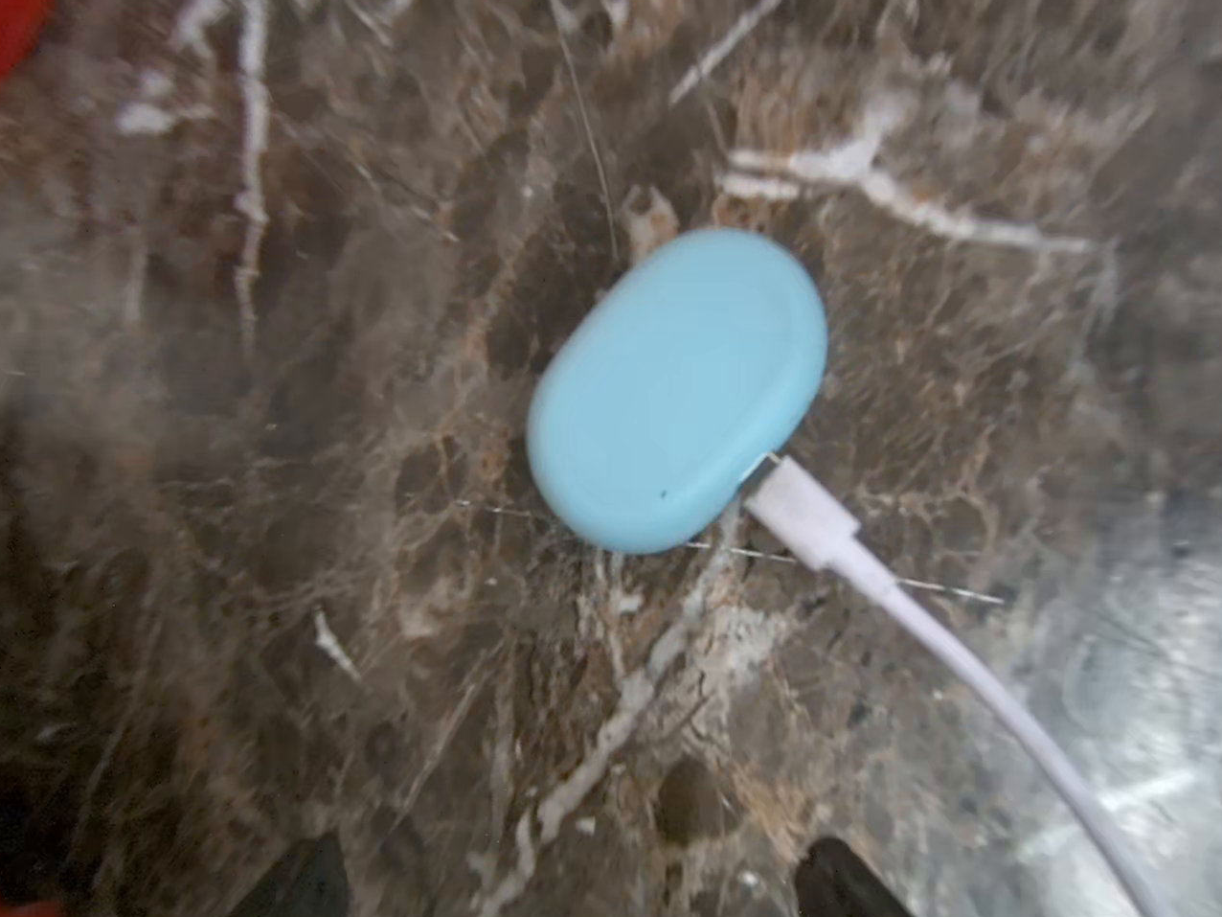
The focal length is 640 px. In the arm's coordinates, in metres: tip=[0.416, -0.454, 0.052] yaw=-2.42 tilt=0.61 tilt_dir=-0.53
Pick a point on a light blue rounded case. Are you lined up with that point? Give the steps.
Light blue rounded case: pixel (681, 381)
Spot straight below the gripper: (606, 790)
Error right in the picture ≈ 0.017 m
Error up in the picture ≈ 0.072 m
Picture right, in the arm's axes = (cos(yaw), sin(yaw)) = (cos(-2.42), sin(-2.42)) = (-0.751, -0.661)
Picture up, in the arm's axes = (-sin(yaw), cos(yaw)) = (0.661, -0.751)
Move = error right × picture right + error up × picture up = 0.017 × (-0.751, -0.661) + 0.072 × (0.661, -0.751) = (0.035, -0.065) m
New position = tip + move = (0.416, -0.454) + (0.035, -0.065) = (0.451, -0.519) m
Distance to move = √(0.035² + (-0.065)²) = 0.074 m
Lined up (within 0.02 m)? 0.074 ≥ 0.02, so no
